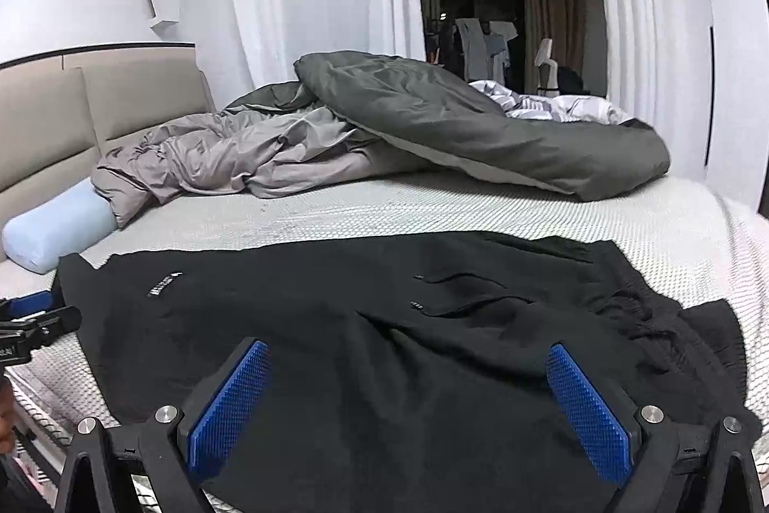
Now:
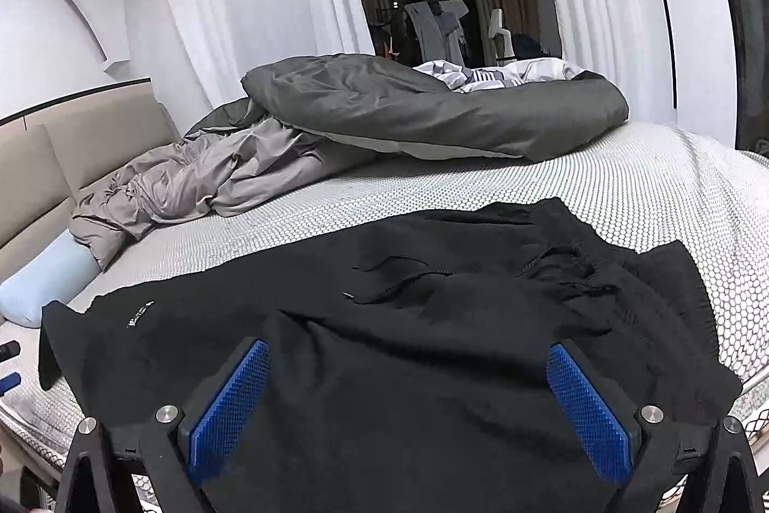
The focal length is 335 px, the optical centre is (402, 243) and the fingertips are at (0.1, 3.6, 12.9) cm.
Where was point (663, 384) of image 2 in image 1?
[707, 421]
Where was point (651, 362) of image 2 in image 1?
[699, 402]
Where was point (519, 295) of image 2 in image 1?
[598, 330]
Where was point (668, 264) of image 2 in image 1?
[714, 319]
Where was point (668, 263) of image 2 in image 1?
[714, 319]
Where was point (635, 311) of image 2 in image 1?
[687, 357]
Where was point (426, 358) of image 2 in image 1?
[509, 377]
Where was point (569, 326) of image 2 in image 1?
[639, 363]
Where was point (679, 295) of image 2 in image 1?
[722, 348]
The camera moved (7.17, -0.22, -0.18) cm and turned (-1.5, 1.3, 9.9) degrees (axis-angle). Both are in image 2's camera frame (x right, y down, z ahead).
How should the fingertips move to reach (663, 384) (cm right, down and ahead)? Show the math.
In image 1: (707, 421)
Lens distortion: too large to triangulate
Depth by eye ≈ 13.9 cm
Right of the camera ≈ 15.5 cm
Down from the camera ≈ 8.3 cm
Offset = (right, down, depth) − fingertips = (15.5, 8.3, 13.9) − (0.1, 3.6, 12.9) = (15.4, 4.7, 1.0) cm
Between the fingers? no
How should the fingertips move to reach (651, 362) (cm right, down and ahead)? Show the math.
In image 1: (699, 402)
Lens distortion: too large to triangulate
Depth by eye ≈ 15.4 cm
Right of the camera ≈ 15.5 cm
Down from the camera ≈ 7.4 cm
Offset = (right, down, depth) − fingertips = (15.5, 7.4, 15.4) − (0.1, 3.6, 12.9) = (15.4, 3.8, 2.5) cm
Between the fingers? no
